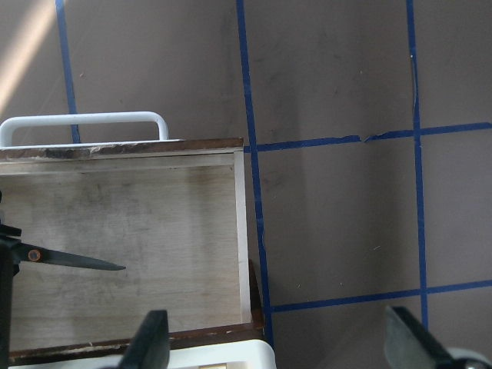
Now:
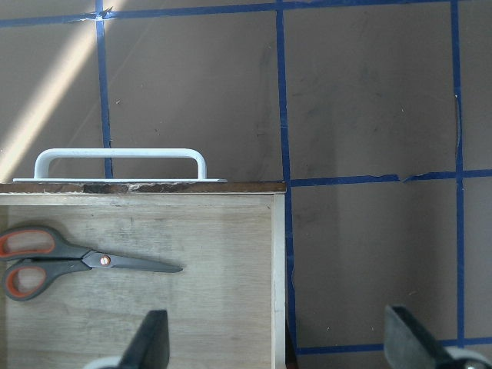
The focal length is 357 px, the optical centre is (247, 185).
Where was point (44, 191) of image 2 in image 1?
[7, 158]
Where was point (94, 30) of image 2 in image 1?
[53, 2]
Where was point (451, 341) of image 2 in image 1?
[414, 291]
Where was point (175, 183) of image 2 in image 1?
[136, 144]
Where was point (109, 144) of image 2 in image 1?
hidden
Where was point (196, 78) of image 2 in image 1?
[158, 47]
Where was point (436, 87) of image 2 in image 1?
[392, 48]
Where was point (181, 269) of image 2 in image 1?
[150, 231]
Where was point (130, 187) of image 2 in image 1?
[91, 150]
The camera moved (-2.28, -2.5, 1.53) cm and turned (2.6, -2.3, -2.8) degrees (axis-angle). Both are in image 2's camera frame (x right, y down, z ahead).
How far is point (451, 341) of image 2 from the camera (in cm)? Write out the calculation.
In image 1: (414, 291)
Lens distortion: small
Corrected for the turn = (414, 291) rotated by (-2.6, 2.3, 2.8) degrees = (429, 320)
Disparity in x = 429 - 451 = -22 px
Pixels from centre = 429 - 247 = 182 px
Depth = (focal length × move right - pixels from centre × move ahead) / disparity = (357 × (-2.28) - 182 × 1.53) / (-22) = (-813.96 - 278.46) / (-22) = -1092.42 / (-22) = 49.7 cm
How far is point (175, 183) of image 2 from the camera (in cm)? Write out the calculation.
In image 1: (136, 144)
Lens distortion: small
Corrected for the turn = (136, 144) rotated by (-2.6, 2.3, 2.8) degrees = (154, 156)
Disparity in y = 156 - 183 = -27 px
Pixels from centre = 156 - 185 = -29 px
Depth = (focal length × move down - pixels from centre × move ahead) / disparity = (357 × (-2.5) - (-29) × 1.53) / (-27) = (-892.5 - (-44.37)) / (-27) = -848.13 / (-27) = 31.4 cm
